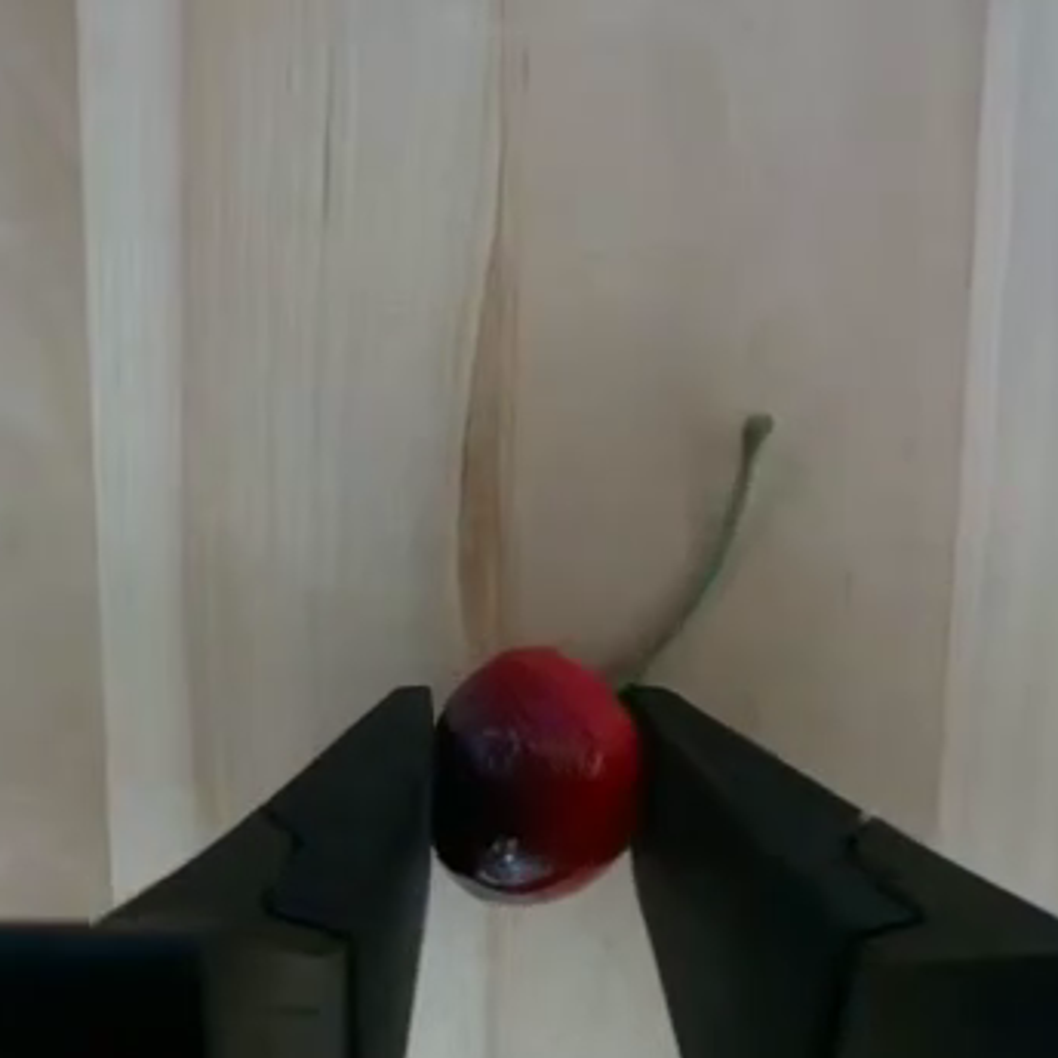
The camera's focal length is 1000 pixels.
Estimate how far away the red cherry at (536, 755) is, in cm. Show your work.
Real span ~ 2.2 cm
Opposite edges: (536, 650), (536, 899)
Span in pixels = 899 - 650 = 249 px
Depth = focal length * real span / span in pixels = 1000 * 2.2 / 249 = 8.8 cm
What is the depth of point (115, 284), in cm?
9.8
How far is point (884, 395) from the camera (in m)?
0.091
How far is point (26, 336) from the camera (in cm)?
9.9
